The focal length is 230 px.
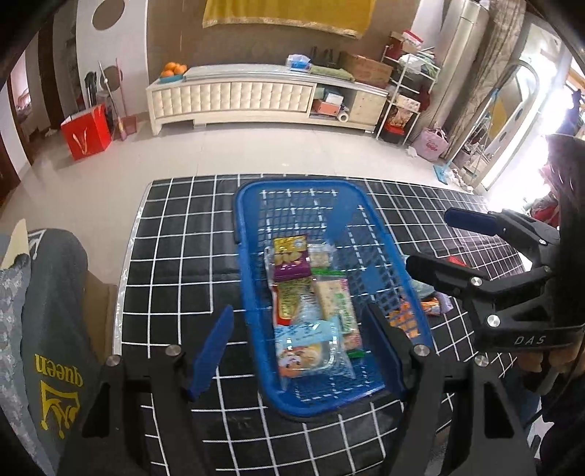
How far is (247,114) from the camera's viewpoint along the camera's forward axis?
4.196ft

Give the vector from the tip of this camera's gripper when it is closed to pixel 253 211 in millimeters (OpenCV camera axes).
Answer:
(-55, -80, 154)

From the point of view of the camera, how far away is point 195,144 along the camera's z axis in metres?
1.174

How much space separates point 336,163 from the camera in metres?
1.272

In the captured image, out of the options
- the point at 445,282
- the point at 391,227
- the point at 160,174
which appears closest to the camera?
the point at 445,282

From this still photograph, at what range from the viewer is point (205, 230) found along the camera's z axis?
356 millimetres

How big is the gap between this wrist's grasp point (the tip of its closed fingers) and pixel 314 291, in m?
0.170

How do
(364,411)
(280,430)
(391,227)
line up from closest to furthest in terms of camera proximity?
(280,430) < (364,411) < (391,227)

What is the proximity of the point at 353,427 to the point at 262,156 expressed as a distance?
1256 millimetres

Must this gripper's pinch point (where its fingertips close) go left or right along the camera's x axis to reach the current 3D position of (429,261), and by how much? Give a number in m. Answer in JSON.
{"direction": "right", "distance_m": 0.074}

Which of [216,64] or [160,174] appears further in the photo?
[216,64]

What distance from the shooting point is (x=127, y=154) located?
105.4 centimetres

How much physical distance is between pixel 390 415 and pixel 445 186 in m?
1.727

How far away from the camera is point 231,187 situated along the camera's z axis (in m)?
0.421

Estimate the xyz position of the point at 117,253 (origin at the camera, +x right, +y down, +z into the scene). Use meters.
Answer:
(-0.752, 0.030, 0.720)

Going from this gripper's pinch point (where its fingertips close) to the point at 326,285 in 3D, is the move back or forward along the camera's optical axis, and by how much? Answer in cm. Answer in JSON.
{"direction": "forward", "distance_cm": 17.1}

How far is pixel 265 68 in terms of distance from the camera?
1121 millimetres

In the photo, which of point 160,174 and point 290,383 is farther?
point 160,174

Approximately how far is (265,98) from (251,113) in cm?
14.5

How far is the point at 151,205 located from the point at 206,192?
114 millimetres

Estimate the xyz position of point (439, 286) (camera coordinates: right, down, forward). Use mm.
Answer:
(76, 22, 101)

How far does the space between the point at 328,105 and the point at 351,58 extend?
0.432 meters

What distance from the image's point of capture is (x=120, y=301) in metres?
0.256

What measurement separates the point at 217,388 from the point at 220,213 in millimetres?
283

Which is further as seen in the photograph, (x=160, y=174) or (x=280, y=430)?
(x=160, y=174)

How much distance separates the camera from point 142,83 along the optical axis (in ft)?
3.419

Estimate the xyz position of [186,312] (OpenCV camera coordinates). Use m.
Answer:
(-0.153, 0.092, 0.276)
